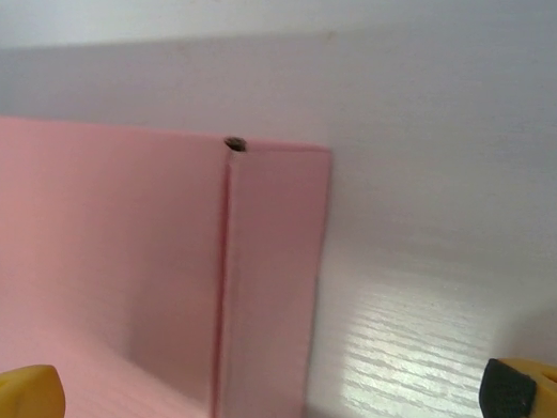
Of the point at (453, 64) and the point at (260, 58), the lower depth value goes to the point at (453, 64).
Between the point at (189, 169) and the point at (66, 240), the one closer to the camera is the point at (189, 169).
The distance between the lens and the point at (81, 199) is 3.8 in.
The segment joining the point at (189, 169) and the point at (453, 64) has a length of 2.4 in.
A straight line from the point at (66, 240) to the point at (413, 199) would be 3.3 in long.
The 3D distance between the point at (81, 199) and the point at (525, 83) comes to 3.9 in.
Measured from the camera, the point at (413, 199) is 3.9 in away.
